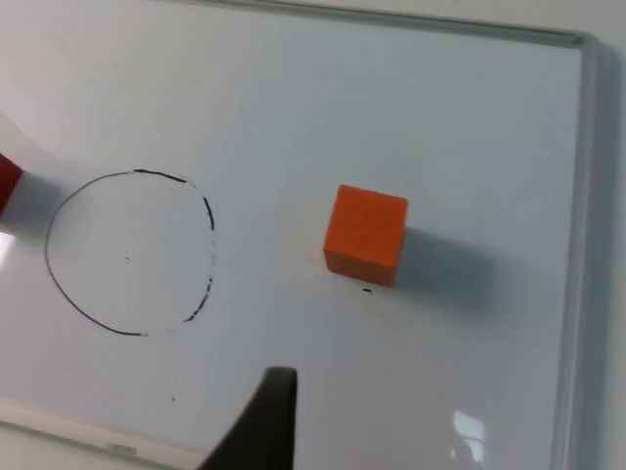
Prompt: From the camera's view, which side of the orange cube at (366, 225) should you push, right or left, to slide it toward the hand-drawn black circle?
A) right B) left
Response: A)

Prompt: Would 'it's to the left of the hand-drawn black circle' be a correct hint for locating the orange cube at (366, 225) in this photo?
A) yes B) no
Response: B)

